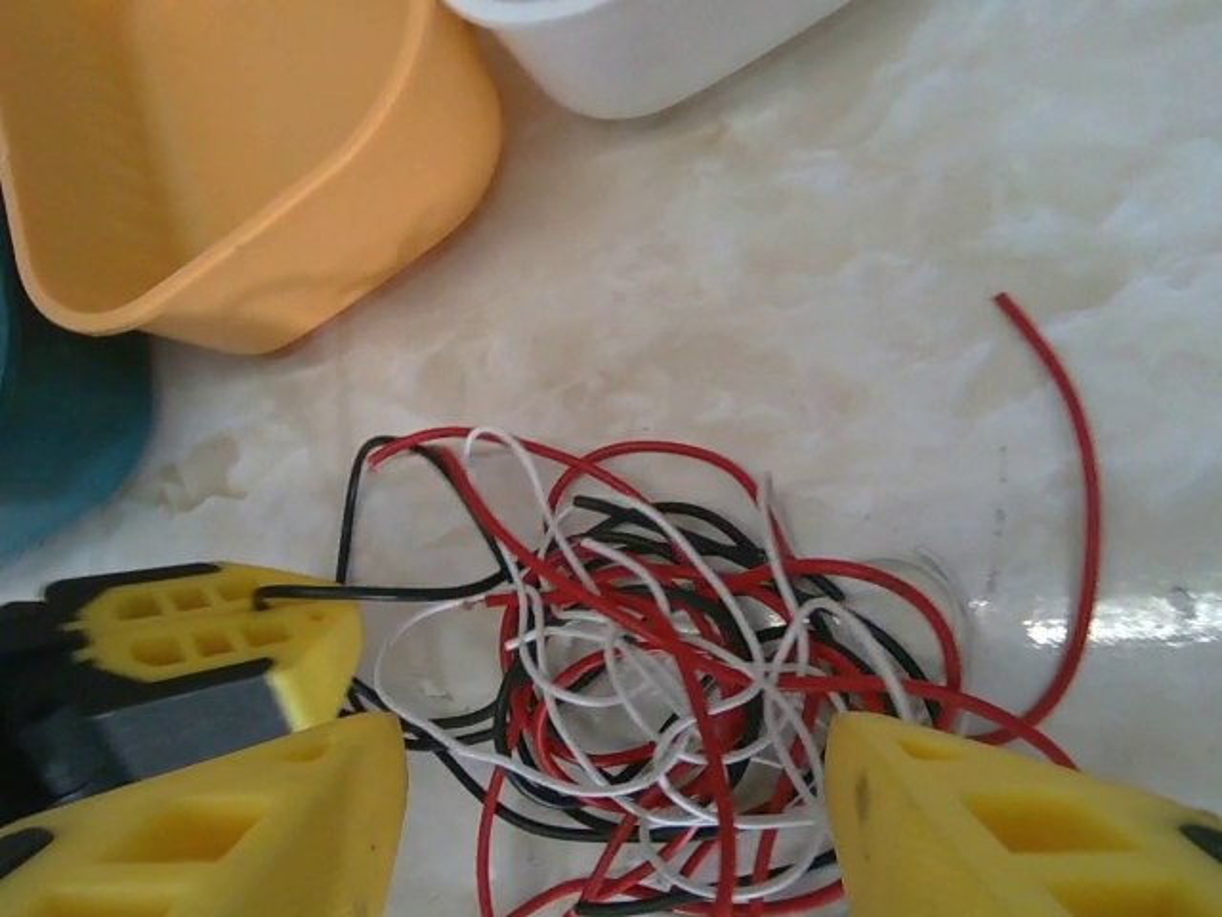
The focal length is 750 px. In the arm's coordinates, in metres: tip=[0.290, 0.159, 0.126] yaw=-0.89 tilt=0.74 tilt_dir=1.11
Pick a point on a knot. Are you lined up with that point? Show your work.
Knot: at (669, 631)
Where the gripper would land if lowered straight down: (764, 687)
Error right in the image ~ -0.025 m
Error up in the image ~ 0.014 m
Image right, in the arm's axes = (cos(yaw), sin(yaw)) = (cos(-0.89), sin(-0.89)) = (0.629, -0.777)
Image up, in the arm's axes = (-sin(yaw), cos(yaw)) = (0.777, 0.629)
Move = error right * image right + error up * image up = -0.025 * (0.629, -0.777) + 0.014 * (0.777, 0.629) = (-0.005, 0.028) m
Target = tip + move = (0.290, 0.159) + (-0.005, 0.028) = (0.285, 0.187) m
Length of the move = sqrt((-0.005)**2 + 0.028**2) = 0.028 m
Lined up (within 0.02 m)? 0.028 >= 0.02, so no
